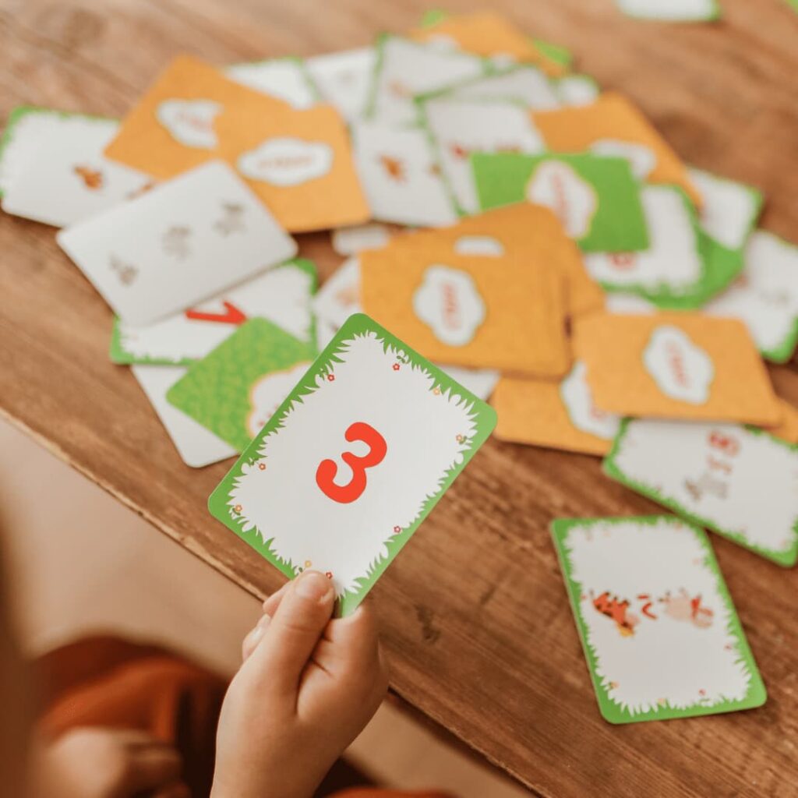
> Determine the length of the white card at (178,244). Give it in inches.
approx. 3.4 inches
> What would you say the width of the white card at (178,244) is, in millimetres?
approx. 53 millimetres
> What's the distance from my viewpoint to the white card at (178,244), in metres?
approx. 0.537 metres
